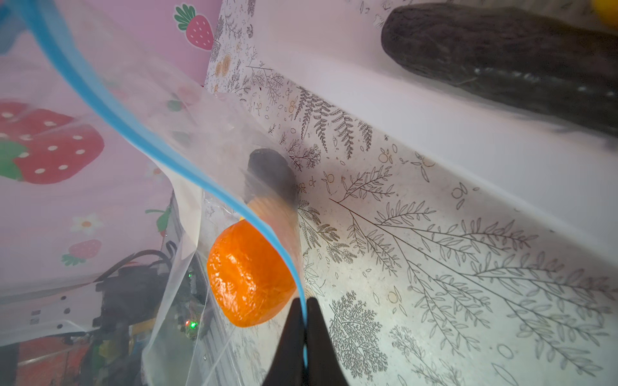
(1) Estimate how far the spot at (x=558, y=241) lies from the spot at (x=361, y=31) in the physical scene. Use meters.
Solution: About 0.153 meters
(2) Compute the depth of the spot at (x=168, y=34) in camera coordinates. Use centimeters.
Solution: About 49.4 centimeters
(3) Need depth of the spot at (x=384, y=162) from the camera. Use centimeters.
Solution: About 17.4 centimeters
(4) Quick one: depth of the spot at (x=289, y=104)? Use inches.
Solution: About 10.7 inches
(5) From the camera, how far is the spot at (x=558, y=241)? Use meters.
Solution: About 0.106 meters
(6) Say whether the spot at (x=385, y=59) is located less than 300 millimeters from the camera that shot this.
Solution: Yes
